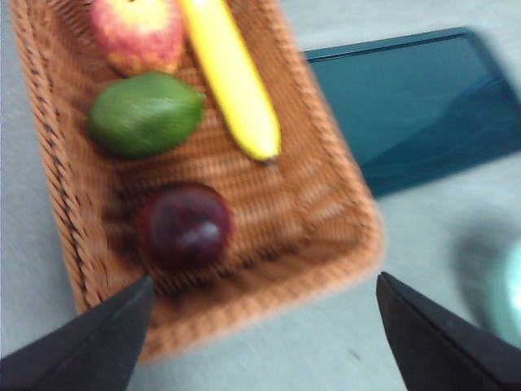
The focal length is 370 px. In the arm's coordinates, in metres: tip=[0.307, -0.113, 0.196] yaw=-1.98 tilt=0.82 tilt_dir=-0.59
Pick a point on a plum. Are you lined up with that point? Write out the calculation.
Plum: at (186, 226)
Spot straight below the gripper: (236, 322)
Offset right in the picture ≈ -0.033 m
Offset up in the picture ≈ 0.056 m
Picture right, in the arm's axes = (cos(yaw), sin(yaw)) = (cos(-1.98), sin(-1.98)) = (-0.398, -0.917)
Picture up, in the arm's axes = (-sin(yaw), cos(yaw)) = (0.917, -0.398)
Move = offset right · picture right + offset up · picture up = -0.033 · (-0.398, -0.917) + 0.056 · (0.917, -0.398) = (0.064, 0.008) m
New position = tip + move = (0.307, -0.113) + (0.064, 0.008) = (0.371, -0.105) m
Length of the move = √(0.064² + 0.008²) = 0.064 m
Lined up (within 0.02 m)? 0.064 ≥ 0.02, so no
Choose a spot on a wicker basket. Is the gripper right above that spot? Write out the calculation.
Wicker basket: at (326, 237)
Spot straight below the gripper: (236, 322)
Offset right in the picture ≈ 0.070 m
Offset up in the picture ≈ 0.065 m
Picture right, in the arm's axes = (cos(yaw), sin(yaw)) = (cos(-1.98), sin(-1.98)) = (-0.398, -0.917)
Picture up, in the arm's axes = (-sin(yaw), cos(yaw)) = (0.917, -0.398)
Move = offset right · picture right + offset up · picture up = 0.070 · (-0.398, -0.917) + 0.065 · (0.917, -0.398) = (0.032, -0.090) m
New position = tip + move = (0.307, -0.113) + (0.032, -0.090) = (0.339, -0.203) m
Length of the move = √(0.032² + (-0.090)²) = 0.096 m
Lined up (within 0.02 m)? 0.096 ≥ 0.02, so no
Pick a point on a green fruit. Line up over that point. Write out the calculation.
Green fruit: at (145, 114)
Spot straight below the gripper: (236, 322)
Offset right in the picture ≈ -0.066 m
Offset up in the picture ≈ 0.132 m
Picture right, in the arm's axes = (cos(yaw), sin(yaw)) = (cos(-1.98), sin(-1.98)) = (-0.398, -0.917)
Picture up, in the arm's axes = (-sin(yaw), cos(yaw)) = (0.917, -0.398)
Move = offset right · picture right + offset up · picture up = -0.066 · (-0.398, -0.917) + 0.132 · (0.917, -0.398) = (0.147, 0.008) m
New position = tip + move = (0.307, -0.113) + (0.147, 0.008) = (0.454, -0.105) m
Length of the move = √(0.147² + 0.008²) = 0.147 m
Lined up to begin with (within 0.02 m)? 0.147 ≥ 0.02, so no
